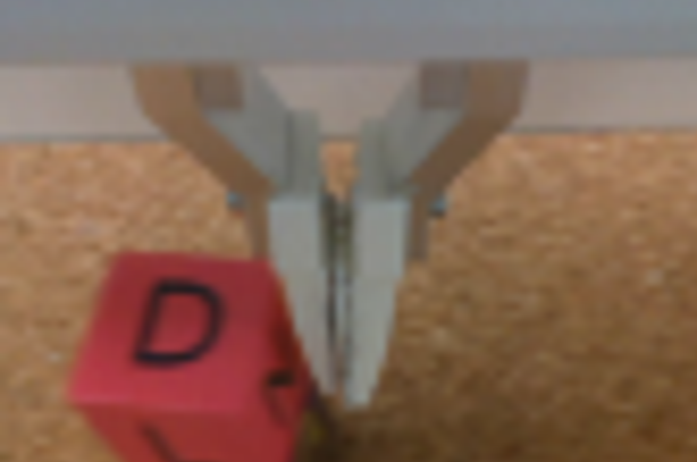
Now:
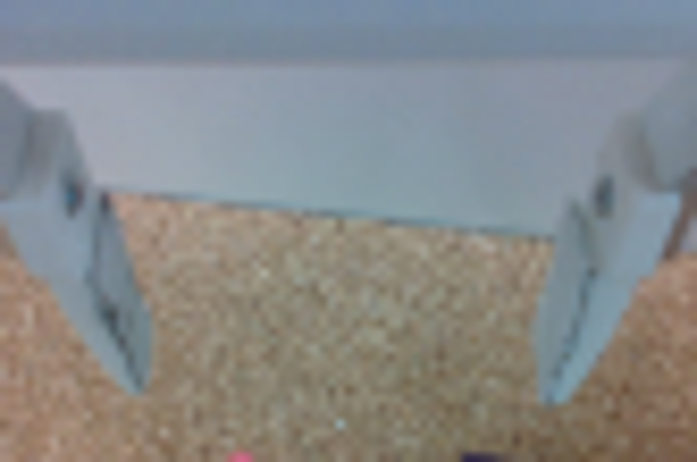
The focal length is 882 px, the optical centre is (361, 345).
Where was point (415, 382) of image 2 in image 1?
hidden
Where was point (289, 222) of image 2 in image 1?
out of view
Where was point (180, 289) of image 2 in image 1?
out of view
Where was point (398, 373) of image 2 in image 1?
hidden
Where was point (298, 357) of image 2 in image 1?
[1, 294]
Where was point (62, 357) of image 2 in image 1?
out of view
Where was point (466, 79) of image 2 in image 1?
out of view
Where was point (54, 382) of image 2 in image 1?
out of view
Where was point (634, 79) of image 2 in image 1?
out of view
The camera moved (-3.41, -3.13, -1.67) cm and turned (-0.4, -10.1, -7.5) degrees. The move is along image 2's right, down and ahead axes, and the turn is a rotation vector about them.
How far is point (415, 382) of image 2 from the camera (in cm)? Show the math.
In image 1: hidden, so can't triangulate
Depth by eye ≈ 27.8 cm
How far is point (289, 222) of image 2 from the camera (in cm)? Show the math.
In image 1: out of view, so can't triangulate
Depth by eye ≈ 32.0 cm
